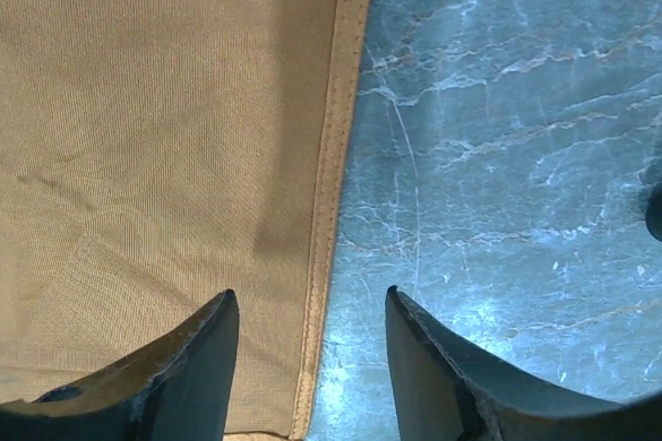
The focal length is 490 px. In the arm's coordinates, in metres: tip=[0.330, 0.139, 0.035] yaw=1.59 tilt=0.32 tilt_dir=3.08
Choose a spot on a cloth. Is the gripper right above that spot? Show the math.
Cloth: pixel (94, 131)
Where the gripper would land: (310, 254)
Offset right in the picture: about -0.063 m
Offset up in the picture: about 0.045 m
Picture right, in the arm's axes = (cos(yaw), sin(yaw)) = (cos(1.59), sin(1.59)) = (-0.019, 1.000)
Picture up, in the arm's axes = (-sin(yaw), cos(yaw)) = (-1.000, -0.019)
Move = offset right * picture right + offset up * picture up = -0.063 * (-0.019, 1.000) + 0.045 * (-1.000, -0.019) = (-0.044, -0.064) m
New position = tip + move = (0.330, 0.139) + (-0.044, -0.064) = (0.286, 0.075) m
Distance to move = sqrt((-0.044)^2 + (-0.064)^2) = 0.078 m
Lined up (within 0.02 m)? 0.078 >= 0.02, so no
